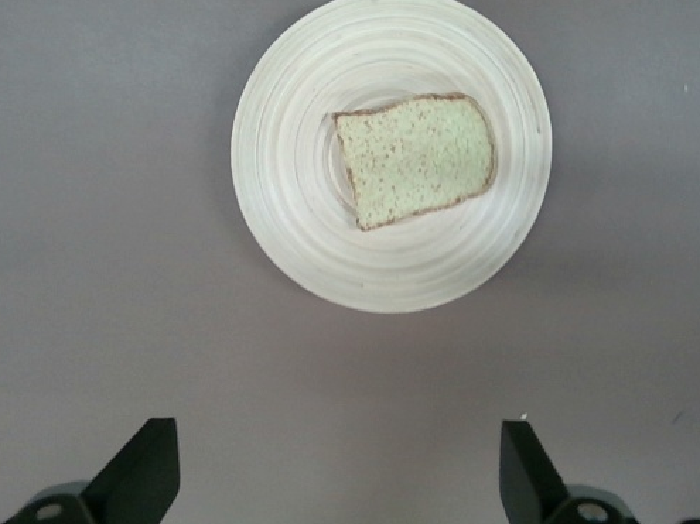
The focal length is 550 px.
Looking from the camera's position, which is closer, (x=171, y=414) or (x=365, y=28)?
(x=365, y=28)

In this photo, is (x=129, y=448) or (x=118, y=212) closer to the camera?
(x=129, y=448)

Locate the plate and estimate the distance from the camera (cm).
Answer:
(299, 184), 54.0 cm

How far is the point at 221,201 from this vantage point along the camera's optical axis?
56.6 cm

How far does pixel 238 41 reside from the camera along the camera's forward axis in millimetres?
523

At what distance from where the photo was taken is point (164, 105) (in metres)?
0.537

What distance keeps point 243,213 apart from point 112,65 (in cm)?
19.1

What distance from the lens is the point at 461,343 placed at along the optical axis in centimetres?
61.0

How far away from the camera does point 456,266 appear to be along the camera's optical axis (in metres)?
0.548

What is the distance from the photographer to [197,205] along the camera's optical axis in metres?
0.566

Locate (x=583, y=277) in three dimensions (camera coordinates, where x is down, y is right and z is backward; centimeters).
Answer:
(1.7, 25.6, -58.9)

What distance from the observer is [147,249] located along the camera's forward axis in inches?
22.69

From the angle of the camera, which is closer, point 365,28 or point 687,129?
point 365,28

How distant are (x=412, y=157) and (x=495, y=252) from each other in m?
0.125

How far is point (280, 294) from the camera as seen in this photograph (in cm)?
59.4

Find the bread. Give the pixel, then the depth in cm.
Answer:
(415, 160), 52.2 cm

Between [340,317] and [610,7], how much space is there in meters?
0.414

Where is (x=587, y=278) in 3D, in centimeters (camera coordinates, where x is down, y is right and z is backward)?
(1.8, 26.0, -58.9)

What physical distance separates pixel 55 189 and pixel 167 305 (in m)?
0.160
